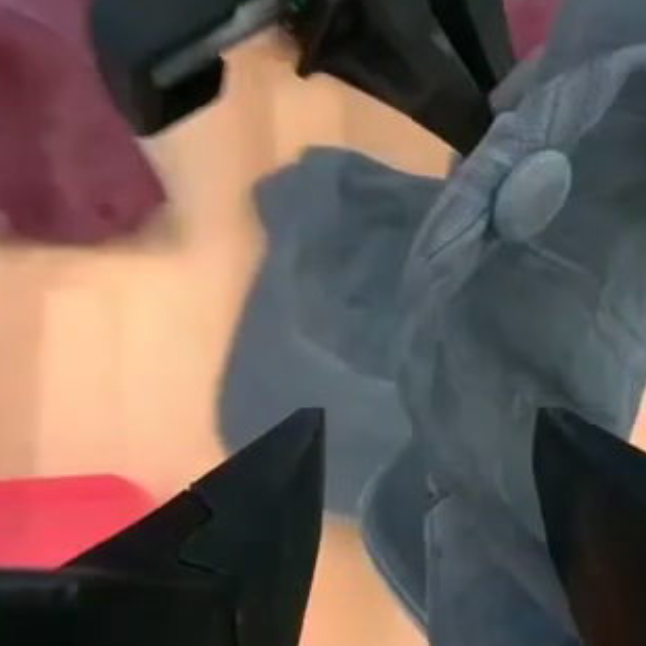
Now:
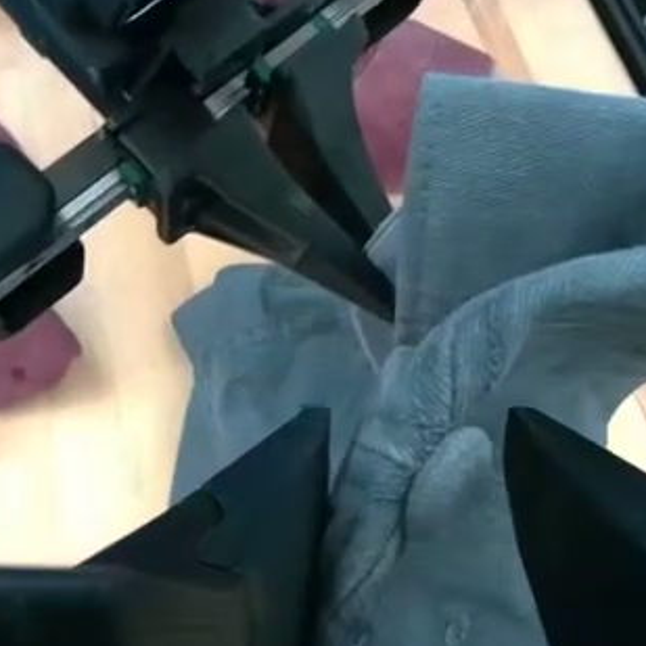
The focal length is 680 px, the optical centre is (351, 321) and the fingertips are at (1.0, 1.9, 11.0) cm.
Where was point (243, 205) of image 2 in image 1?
[392, 35]
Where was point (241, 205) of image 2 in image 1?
[390, 35]
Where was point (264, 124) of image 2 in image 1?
out of view
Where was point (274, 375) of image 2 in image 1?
[343, 252]
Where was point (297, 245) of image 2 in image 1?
[428, 86]
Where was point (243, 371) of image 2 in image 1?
[316, 242]
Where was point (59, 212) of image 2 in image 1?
[237, 9]
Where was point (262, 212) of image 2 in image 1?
[406, 46]
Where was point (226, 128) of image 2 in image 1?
out of view
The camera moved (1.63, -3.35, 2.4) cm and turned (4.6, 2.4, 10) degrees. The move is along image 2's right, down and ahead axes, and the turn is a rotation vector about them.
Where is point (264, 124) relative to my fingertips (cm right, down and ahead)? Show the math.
Match in image 1: out of view, so can't triangulate
Estimated depth ≈ 20.7 cm
Right of the camera = (x − centre x) × depth ÷ focal length = (264 − 351) × 20.7 ÷ 680 = -2.6 cm
Down from the camera = (y − centre y) × depth ÷ focal length = (124 − 321) × 20.7 ÷ 680 = -6.0 cm
From the fingertips = (right, down, depth) − fingertips = (-2.6, -6.0, 20.7) − (1.0, 1.9, 11.0) = (-3.6, -7.9, 9.7) cm
Between the fingers? no
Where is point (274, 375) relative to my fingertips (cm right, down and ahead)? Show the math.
Match in image 1: (343, 252)
Lens distortion: small
With the camera's turn undone = (343, 252) rotated by (-4.6, -2.4, -10) degrees = (308, 311)
Disparity in y = 311 − 375 = -64 px
Pixels from centre = 311 − 321 = -10 px
Depth = (focal length × move down − pixels from centre × move ahead) ÷ disparity = (680 × (-3.35) − (-10) × 2.4) ÷ (-64) = (-2278 − (-24)) ÷ (-64) = -2254 ÷ (-64) = 35.2 cm
Right of the camera = (x − centre x) × depth ÷ focal length = (274 − 351) × 35.2 ÷ 680 = -4.0 cm
Down from the camera = (y − centre y) × depth ÷ focal length = (375 − 321) × 35.2 ÷ 680 = 2.8 cm
From the fingertips = (right, down, depth) − fingertips = (-4.0, 2.8, 35.2) − (1.0, 1.9, 11.0) = (-5.0, 0.9, 24.2) cm
Between the fingers? no
